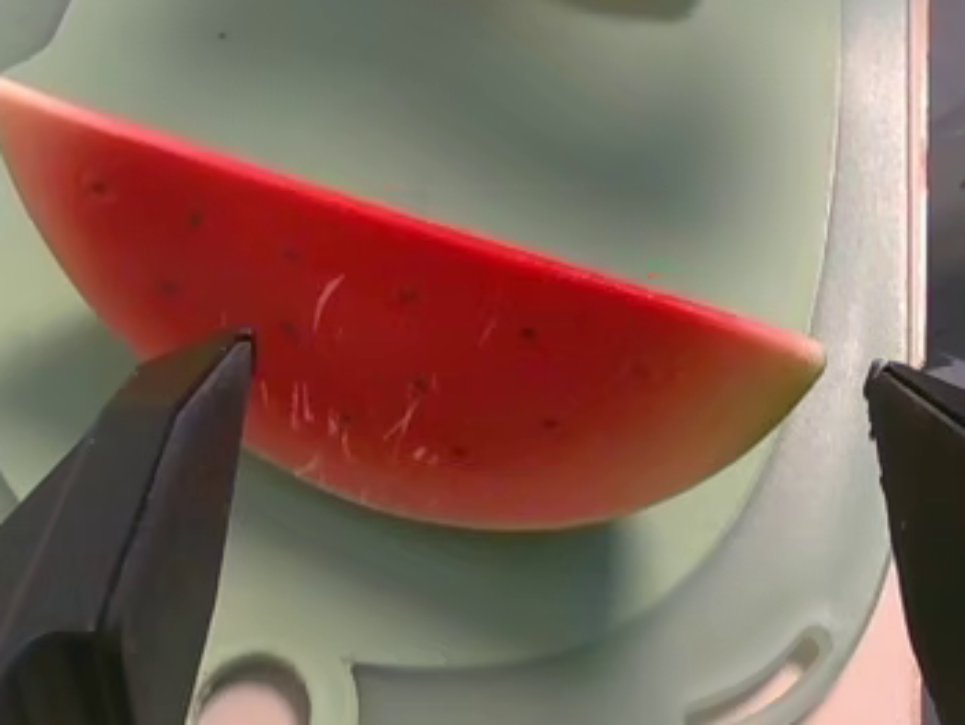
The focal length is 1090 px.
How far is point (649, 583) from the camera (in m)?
0.189
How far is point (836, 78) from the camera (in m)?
0.249
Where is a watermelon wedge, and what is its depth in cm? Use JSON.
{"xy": [450, 376], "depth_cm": 14.7}
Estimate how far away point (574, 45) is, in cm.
25.5
